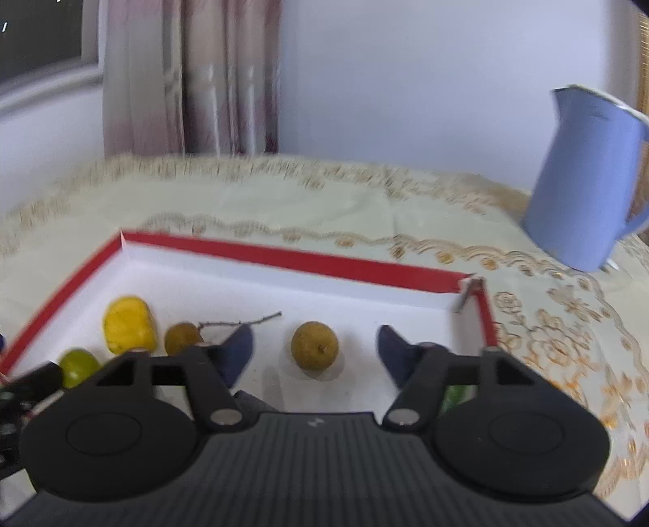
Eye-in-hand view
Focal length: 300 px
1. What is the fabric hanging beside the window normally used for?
Covering the window
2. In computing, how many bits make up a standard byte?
Eight bits
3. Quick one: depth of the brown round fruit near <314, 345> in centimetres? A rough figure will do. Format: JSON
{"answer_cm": 17}
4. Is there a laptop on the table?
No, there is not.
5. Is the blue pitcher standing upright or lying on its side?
The blue pitcher is standing upright.
